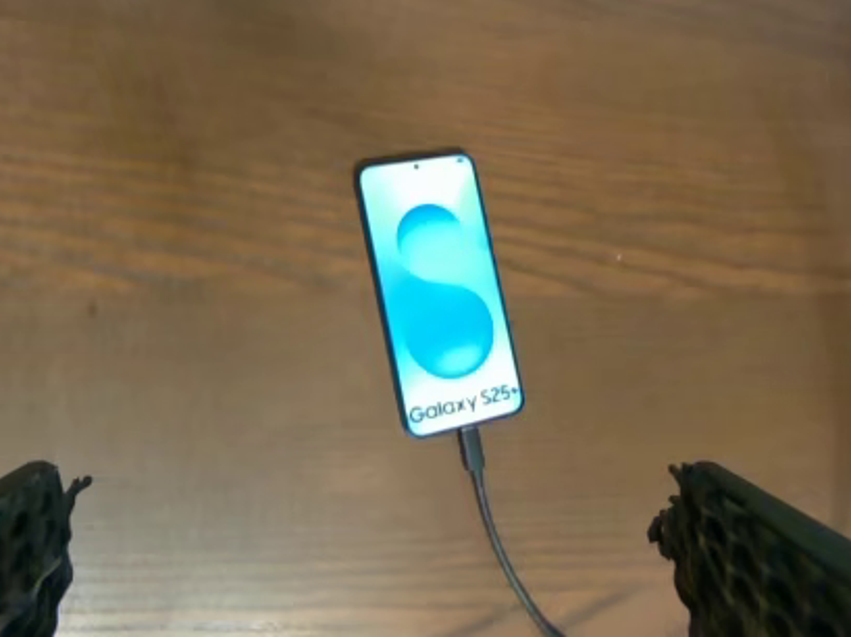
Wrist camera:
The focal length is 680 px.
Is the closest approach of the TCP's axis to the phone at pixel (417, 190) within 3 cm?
No

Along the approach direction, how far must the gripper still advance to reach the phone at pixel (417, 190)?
Around 30.2 cm forward.

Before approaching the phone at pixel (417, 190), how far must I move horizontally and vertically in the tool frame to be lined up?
Move the gripper 3.0 cm right and 6.4 cm down.

